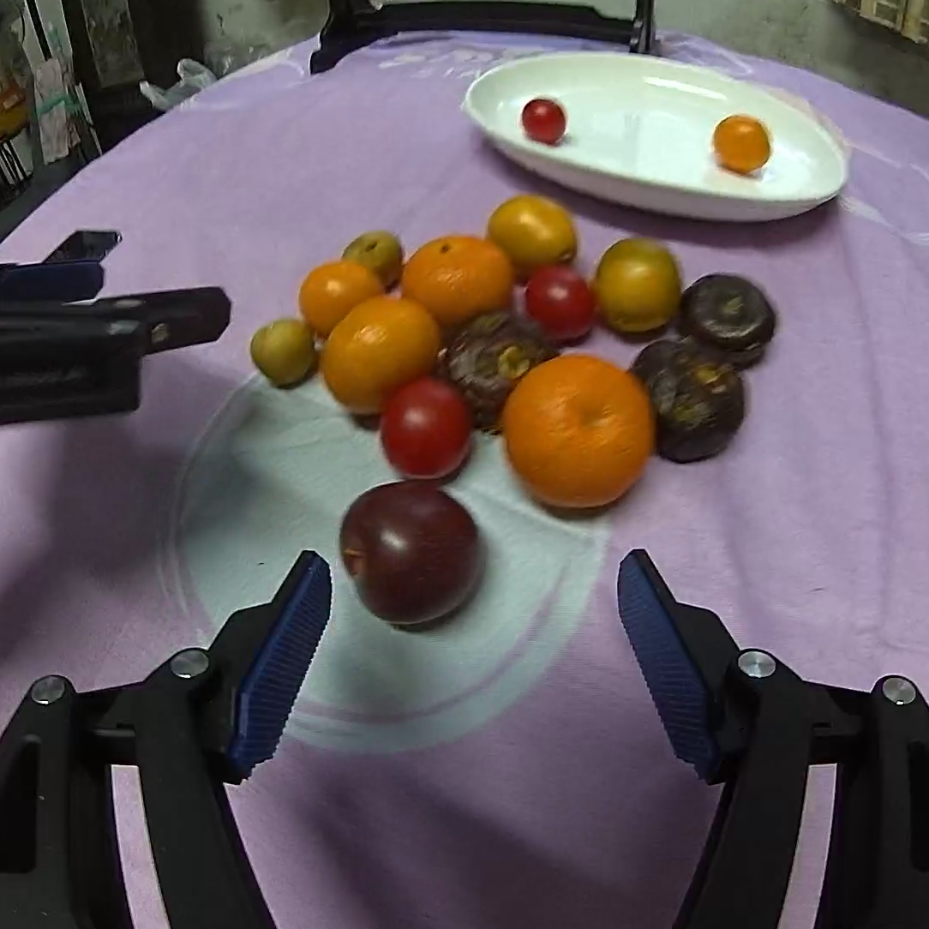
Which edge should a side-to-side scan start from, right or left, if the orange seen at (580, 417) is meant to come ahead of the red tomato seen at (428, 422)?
right
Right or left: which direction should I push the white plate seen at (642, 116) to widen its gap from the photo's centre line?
right
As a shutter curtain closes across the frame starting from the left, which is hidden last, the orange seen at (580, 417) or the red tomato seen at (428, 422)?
the orange
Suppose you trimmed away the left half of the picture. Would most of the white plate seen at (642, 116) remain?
yes
